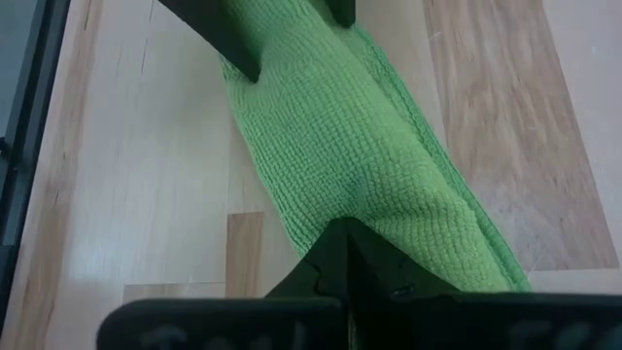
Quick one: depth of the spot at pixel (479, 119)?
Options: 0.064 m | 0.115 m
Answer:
0.115 m
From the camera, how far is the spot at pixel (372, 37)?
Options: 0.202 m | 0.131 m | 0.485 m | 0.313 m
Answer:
0.131 m
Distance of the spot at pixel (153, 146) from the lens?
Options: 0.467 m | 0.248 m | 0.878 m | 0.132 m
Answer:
0.132 m
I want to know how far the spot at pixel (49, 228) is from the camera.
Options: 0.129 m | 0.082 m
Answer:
0.129 m
